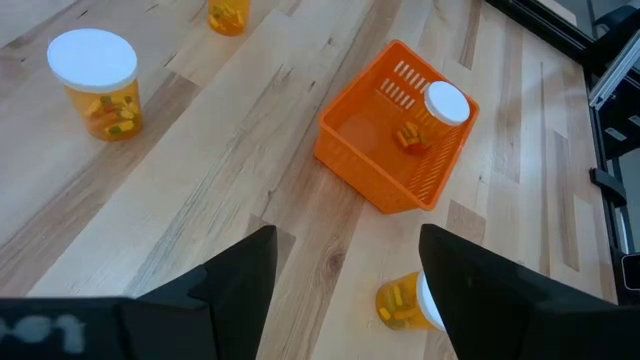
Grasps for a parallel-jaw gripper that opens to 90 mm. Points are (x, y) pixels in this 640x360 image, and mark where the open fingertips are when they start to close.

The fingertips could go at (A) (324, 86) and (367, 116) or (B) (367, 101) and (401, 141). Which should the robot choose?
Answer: A

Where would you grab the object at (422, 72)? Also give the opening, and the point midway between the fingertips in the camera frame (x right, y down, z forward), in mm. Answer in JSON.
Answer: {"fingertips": [[336, 71], [381, 105]], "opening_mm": 55, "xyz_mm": [36, -92, 317]}

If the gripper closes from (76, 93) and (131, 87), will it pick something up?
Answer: No

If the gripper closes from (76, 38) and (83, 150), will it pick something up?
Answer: Yes

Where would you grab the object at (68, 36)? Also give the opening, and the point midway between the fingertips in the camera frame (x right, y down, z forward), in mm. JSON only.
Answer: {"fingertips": [[43, 97], [157, 83]], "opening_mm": 66, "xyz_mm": [-146, -62, 216]}

